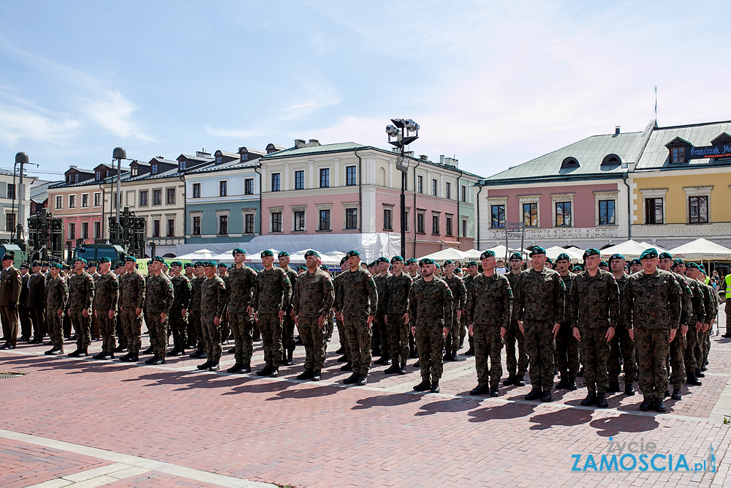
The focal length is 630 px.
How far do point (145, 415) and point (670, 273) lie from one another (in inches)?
267

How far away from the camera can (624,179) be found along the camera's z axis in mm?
37406

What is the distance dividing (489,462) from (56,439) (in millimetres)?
4340

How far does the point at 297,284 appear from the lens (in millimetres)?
10422

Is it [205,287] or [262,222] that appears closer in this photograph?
[205,287]

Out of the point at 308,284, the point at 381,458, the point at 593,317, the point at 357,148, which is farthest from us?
the point at 357,148

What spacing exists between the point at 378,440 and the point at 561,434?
77.0 inches

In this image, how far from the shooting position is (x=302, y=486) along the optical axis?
5109 mm

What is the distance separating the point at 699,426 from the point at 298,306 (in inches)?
234

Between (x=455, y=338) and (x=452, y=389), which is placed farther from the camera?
(x=455, y=338)

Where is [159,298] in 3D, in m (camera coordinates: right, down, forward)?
(-3.82, 1.00, 11.72)

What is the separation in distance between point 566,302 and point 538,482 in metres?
4.01

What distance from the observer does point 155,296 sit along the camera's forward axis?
1172cm

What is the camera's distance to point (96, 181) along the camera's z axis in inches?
2285

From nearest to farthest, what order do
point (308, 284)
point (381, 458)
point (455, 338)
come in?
point (381, 458)
point (308, 284)
point (455, 338)

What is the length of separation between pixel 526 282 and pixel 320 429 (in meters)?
3.68

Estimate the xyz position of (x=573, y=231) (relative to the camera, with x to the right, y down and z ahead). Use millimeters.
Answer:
(12749, -762, 38719)

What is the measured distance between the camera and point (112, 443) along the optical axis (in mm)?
6301

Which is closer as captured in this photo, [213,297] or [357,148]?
[213,297]

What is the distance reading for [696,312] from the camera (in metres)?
9.96

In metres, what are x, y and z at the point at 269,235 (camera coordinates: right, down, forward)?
(-7.30, -0.67, 47.94)

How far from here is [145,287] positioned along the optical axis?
12.1 metres

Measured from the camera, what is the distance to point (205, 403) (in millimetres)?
8266
